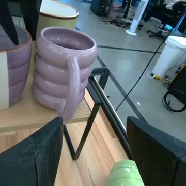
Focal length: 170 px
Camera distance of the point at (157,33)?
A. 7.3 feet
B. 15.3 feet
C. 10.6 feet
B
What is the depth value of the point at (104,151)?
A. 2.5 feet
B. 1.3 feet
B
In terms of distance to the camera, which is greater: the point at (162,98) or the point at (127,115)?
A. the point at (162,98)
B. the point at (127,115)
A
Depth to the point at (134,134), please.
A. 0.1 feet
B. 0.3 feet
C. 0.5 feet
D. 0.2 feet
B
